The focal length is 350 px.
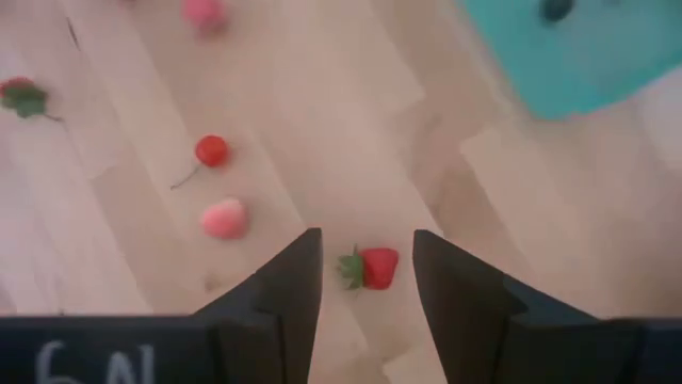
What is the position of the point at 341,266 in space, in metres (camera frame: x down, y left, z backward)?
(0.057, 0.001, -0.272)

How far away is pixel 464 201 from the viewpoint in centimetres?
28.3

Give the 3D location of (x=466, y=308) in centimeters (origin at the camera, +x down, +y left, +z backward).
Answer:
(2.4, -2.6, -7.1)

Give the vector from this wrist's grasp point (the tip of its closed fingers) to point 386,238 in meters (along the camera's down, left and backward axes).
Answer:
(0.018, -0.025, -0.171)

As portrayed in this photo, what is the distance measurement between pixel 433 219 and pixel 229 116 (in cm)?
18.9

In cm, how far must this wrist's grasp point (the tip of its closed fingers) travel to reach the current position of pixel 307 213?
17.7

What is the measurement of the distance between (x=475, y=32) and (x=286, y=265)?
0.296 meters

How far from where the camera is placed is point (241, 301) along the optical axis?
62mm

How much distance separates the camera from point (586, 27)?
11.61 inches

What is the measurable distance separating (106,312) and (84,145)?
0.454ft

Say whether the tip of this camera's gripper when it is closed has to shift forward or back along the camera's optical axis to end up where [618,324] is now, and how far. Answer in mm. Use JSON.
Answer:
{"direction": "back", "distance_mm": 72}

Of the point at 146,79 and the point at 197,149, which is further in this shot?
the point at 146,79

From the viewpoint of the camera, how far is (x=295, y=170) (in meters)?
0.286

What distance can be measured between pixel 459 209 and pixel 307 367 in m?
0.227

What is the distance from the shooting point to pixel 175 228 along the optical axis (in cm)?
28.1

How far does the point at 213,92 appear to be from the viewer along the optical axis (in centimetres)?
29.2

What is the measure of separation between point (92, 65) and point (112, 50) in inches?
0.84

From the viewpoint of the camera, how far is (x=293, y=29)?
0.975 ft

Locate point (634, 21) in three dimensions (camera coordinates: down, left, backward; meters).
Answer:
(-0.147, -0.251, -0.294)

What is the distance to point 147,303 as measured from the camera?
0.904 feet

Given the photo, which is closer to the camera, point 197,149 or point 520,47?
point 197,149

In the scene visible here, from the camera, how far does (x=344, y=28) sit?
0.297 metres

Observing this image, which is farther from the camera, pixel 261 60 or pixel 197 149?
pixel 261 60

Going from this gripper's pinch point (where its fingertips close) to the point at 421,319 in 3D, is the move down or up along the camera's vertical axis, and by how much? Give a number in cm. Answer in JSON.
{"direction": "down", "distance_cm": 8.2}

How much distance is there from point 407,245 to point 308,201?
8.8cm
